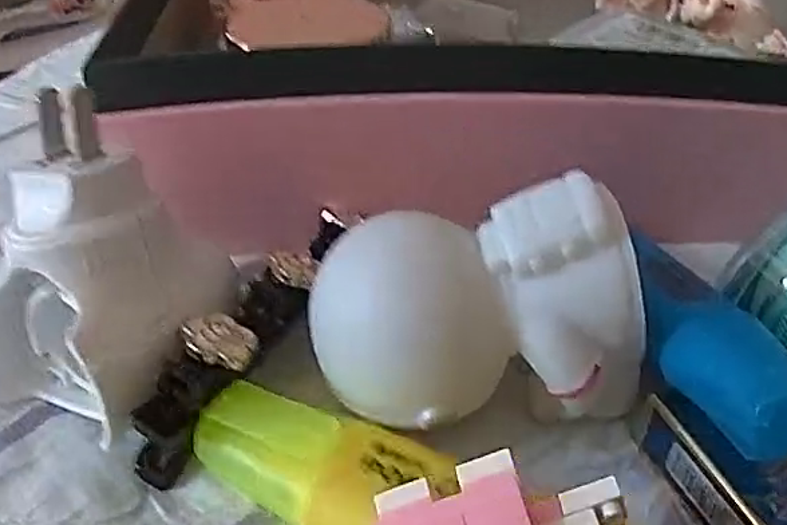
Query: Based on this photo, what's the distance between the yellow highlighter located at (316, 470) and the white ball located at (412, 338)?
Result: Between the yellow highlighter located at (316, 470) and the white ball located at (412, 338), the distance is 0.031 m.
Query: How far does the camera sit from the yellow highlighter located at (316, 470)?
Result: The camera is separated from the yellow highlighter located at (316, 470) by 0.149 m.
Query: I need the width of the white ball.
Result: A gripper closing on the white ball needs an opening of about 0.037 m.
